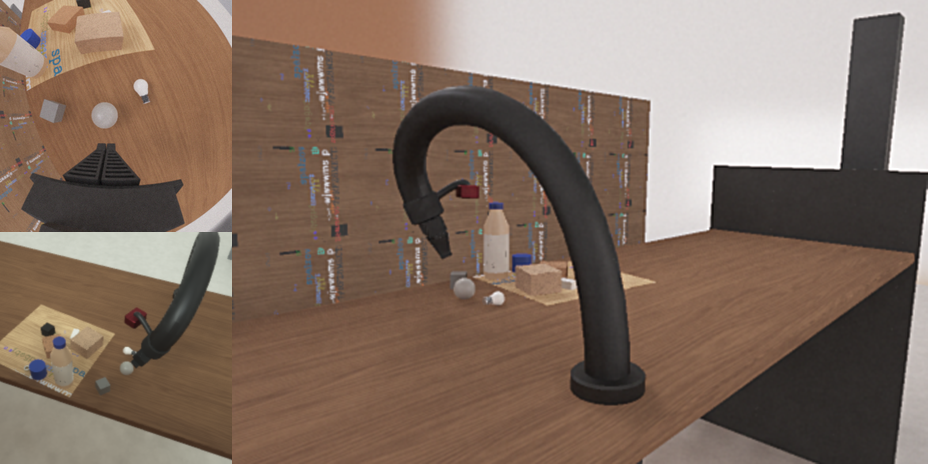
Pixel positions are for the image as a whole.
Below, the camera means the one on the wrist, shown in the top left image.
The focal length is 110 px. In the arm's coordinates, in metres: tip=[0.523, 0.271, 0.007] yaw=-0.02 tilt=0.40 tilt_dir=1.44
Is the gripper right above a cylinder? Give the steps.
Cylinder: at (31, 37)
Spot straight below the gripper: (109, 134)
Gap right in the picture ~ -0.168 m
Gap up in the picture ~ 0.196 m
Picture right, in the arm's axes = (cos(yaw), sin(yaw)) = (cos(-0.02), sin(-0.02)) = (1.000, -0.020)
Picture up, in the arm's axes = (-sin(yaw), cos(yaw)) = (0.020, 1.000)
Move = gap right * picture right + gap up * picture up = -0.168 * (1.000, -0.020) + 0.196 * (0.020, 1.000) = (-0.164, 0.199) m
Goal = tip + move = (0.523, 0.271) + (-0.164, 0.199) = (0.359, 0.470) m
Length of the move = sqrt((-0.164)**2 + 0.199**2) = 0.258 m
Lined up (within 0.02 m)? 0.258 >= 0.02, so no
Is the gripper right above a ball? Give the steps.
Ball: at (104, 115)
Spot straight below the gripper: (109, 134)
Gap right in the picture ~ -0.005 m
Gap up in the picture ~ 0.034 m
Picture right, in the arm's axes = (cos(yaw), sin(yaw)) = (cos(-0.02), sin(-0.02)) = (1.000, -0.020)
Picture up, in the arm's axes = (-sin(yaw), cos(yaw)) = (0.020, 1.000)
Move = gap right * picture right + gap up * picture up = -0.005 * (1.000, -0.020) + 0.034 * (0.020, 1.000) = (-0.004, 0.034) m
Goal = tip + move = (0.523, 0.271) + (-0.004, 0.034) = (0.519, 0.305) m
Length of the move = sqrt((-0.004)**2 + 0.034**2) = 0.034 m
Lined up (within 0.02 m)? 0.034 >= 0.02, so no
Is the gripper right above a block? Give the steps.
Block: at (83, 3)
Spot straight below the gripper: (109, 134)
Gap right in the picture ~ -0.066 m
Gap up in the picture ~ 0.299 m
Picture right, in the arm's axes = (cos(yaw), sin(yaw)) = (cos(-0.02), sin(-0.02)) = (1.000, -0.020)
Picture up, in the arm's axes = (-sin(yaw), cos(yaw)) = (0.020, 1.000)
Move = gap right * picture right + gap up * picture up = -0.066 * (1.000, -0.020) + 0.299 * (0.020, 1.000) = (-0.060, 0.300) m
Goal = tip + move = (0.523, 0.271) + (-0.060, 0.300) = (0.463, 0.571) m
Length of the move = sqrt((-0.060)**2 + 0.300**2) = 0.306 m
Lined up (within 0.02 m)? 0.306 >= 0.02, so no
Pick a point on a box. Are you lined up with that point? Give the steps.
Box: at (99, 33)
Spot straight below the gripper: (109, 134)
Gap right in the picture ~ -0.016 m
Gap up in the picture ~ 0.163 m
Picture right, in the arm's axes = (cos(yaw), sin(yaw)) = (cos(-0.02), sin(-0.02)) = (1.000, -0.020)
Picture up, in the arm's axes = (-sin(yaw), cos(yaw)) = (0.020, 1.000)
Move = gap right * picture right + gap up * picture up = -0.016 * (1.000, -0.020) + 0.163 * (0.020, 1.000) = (-0.013, 0.163) m
Goal = tip + move = (0.523, 0.271) + (-0.013, 0.163) = (0.510, 0.434) m
Length of the move = sqrt((-0.013)**2 + 0.163**2) = 0.164 m
Lined up (within 0.02 m)? 0.164 >= 0.02, so no
